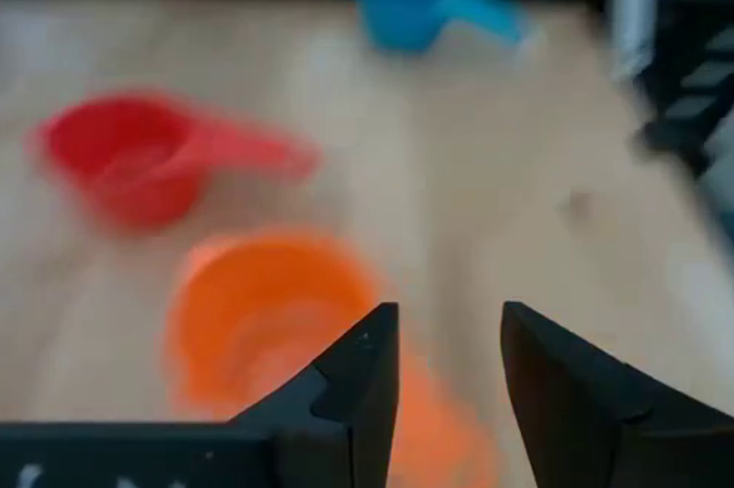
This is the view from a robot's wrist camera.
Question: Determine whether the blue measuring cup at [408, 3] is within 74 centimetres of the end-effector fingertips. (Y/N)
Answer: Y

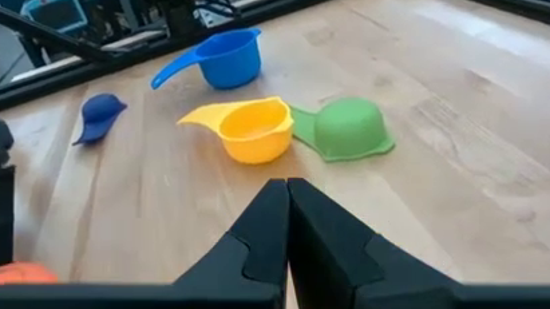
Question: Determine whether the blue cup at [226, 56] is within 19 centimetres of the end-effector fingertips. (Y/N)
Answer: N

